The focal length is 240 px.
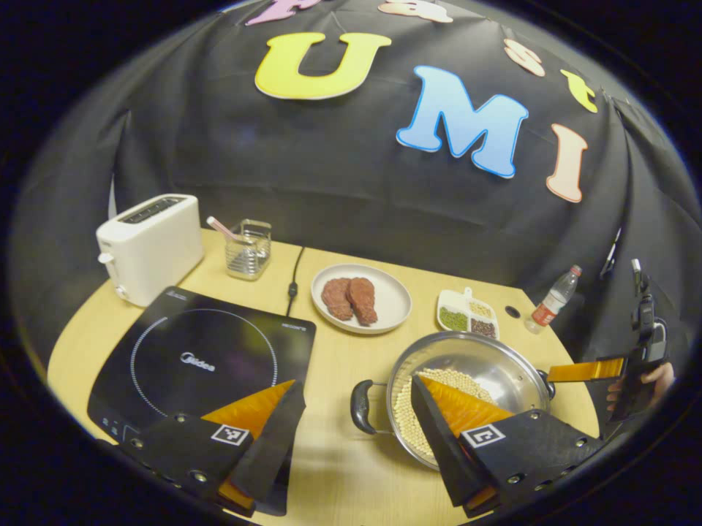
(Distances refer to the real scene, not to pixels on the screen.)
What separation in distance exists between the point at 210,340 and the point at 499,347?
1.477 feet

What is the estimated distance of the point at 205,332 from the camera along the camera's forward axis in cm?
26.9

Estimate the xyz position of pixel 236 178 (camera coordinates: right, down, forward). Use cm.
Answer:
(-31.9, -26.7, 55.6)

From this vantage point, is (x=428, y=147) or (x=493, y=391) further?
(x=428, y=147)

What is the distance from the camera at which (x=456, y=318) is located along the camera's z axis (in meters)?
0.465

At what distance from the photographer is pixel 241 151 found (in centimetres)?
51.5

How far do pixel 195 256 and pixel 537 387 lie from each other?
74.3 centimetres

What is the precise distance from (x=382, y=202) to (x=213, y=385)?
585 millimetres

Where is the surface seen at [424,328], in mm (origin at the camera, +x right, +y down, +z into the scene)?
(148, 150, 439)

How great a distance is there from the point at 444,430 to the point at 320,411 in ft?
0.751

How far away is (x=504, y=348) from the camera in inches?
12.27

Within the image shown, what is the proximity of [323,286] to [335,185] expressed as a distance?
30.0 centimetres

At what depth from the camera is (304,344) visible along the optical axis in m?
0.298

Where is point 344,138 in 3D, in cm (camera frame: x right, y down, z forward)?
(-1.8, -35.6, 51.1)

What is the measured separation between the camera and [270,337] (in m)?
0.294

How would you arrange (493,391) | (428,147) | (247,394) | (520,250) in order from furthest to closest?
(520,250) → (428,147) → (493,391) → (247,394)

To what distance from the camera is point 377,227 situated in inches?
25.35

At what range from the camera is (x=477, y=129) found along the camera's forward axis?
465mm

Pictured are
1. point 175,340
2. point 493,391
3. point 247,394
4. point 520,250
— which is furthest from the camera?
point 520,250

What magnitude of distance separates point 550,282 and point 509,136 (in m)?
0.656

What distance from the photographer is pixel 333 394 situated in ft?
0.899

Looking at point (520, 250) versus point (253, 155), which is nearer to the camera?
point (253, 155)
